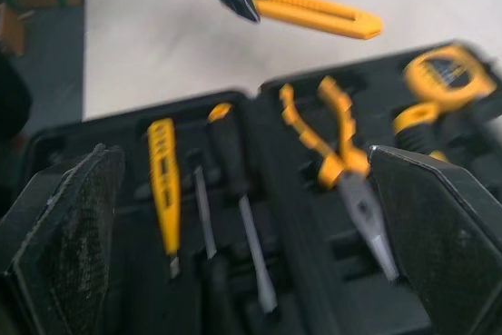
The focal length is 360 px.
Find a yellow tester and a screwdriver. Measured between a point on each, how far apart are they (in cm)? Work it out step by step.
Yellow tester: at (164, 174), depth ≈ 25.5 cm
Screwdriver: at (227, 144), depth ≈ 25.9 cm
Difference in the image plane ≈ 5.0 cm
Depth difference = 25.9 - 25.5 = 0.4 cm
Total distance = √(difference in the image plane² + depth difference²) = √(5.0² + 0.4²) = 5.0 cm
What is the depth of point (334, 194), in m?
0.229
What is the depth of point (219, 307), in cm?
19.5
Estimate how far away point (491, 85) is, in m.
0.261
